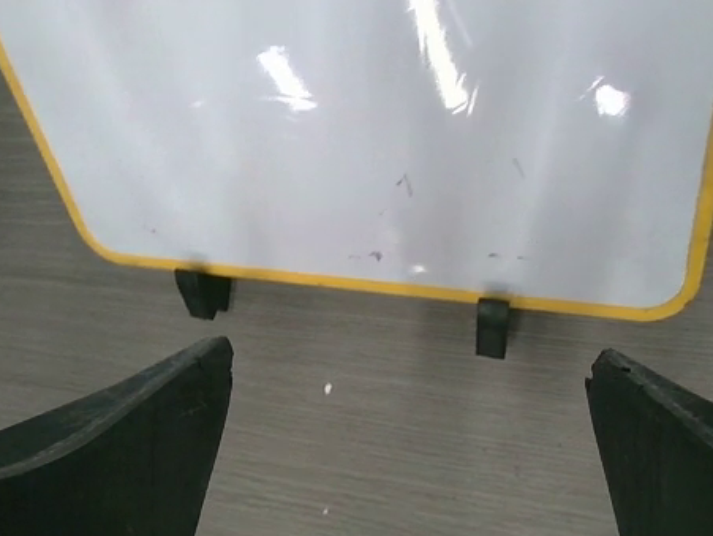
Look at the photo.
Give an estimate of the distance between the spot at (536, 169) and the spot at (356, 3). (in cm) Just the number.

8.4

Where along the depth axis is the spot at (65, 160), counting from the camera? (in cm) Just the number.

31.2

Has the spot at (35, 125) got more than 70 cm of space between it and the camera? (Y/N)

N

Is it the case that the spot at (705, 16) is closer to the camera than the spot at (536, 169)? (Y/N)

Y

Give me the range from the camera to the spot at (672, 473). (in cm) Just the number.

9.6

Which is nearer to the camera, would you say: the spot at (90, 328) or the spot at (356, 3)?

spot at (356, 3)

